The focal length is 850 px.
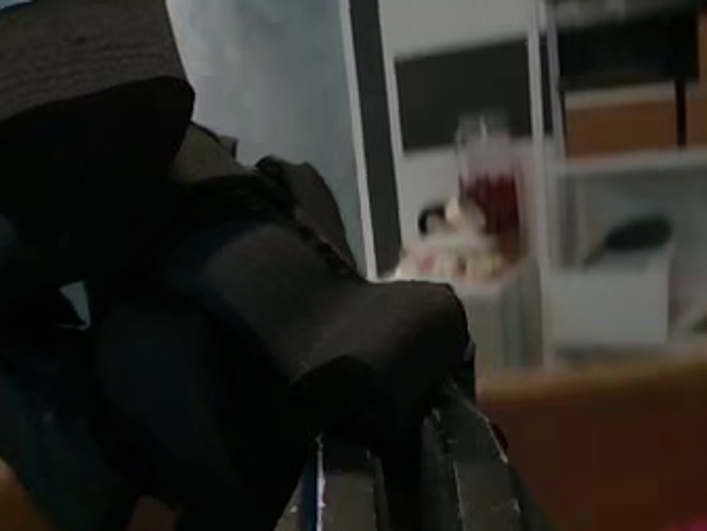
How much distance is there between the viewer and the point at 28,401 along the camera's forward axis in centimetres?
13.1

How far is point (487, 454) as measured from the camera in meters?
0.092

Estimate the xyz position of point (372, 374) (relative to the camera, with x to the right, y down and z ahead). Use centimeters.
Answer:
(0.2, 1.3, 10.0)

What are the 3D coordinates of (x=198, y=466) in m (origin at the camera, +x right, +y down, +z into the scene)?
(-0.022, 0.028, 0.118)

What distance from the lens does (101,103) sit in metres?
0.118

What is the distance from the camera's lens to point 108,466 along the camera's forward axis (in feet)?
0.413

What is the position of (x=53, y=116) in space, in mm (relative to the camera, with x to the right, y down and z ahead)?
(-41, -20, 116)

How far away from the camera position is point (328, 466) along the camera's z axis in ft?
0.291

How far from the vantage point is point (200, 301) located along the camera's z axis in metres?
0.118

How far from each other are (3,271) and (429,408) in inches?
2.73

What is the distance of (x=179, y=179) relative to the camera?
0.428ft

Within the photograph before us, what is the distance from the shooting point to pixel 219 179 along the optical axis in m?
0.134

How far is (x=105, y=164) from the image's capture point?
12.3 cm
